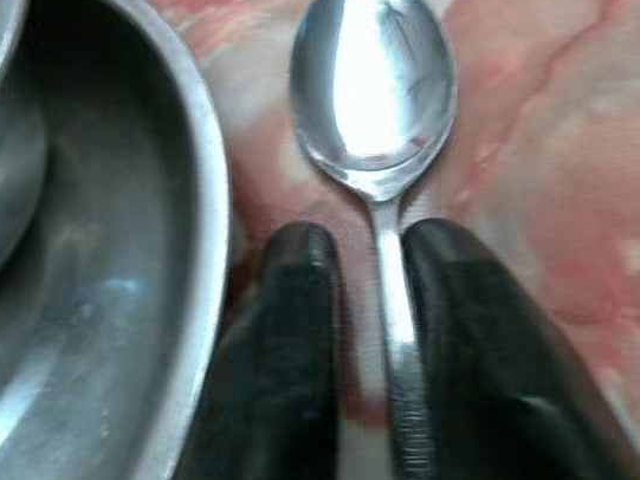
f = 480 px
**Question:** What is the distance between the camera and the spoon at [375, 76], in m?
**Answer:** 0.121m

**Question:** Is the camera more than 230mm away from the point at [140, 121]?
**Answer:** no

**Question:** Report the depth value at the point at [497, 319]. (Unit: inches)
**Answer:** 2.6in

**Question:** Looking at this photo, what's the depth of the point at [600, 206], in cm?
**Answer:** 10.7cm

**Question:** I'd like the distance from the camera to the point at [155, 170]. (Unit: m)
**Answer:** 0.111m

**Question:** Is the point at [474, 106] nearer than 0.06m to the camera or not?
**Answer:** no

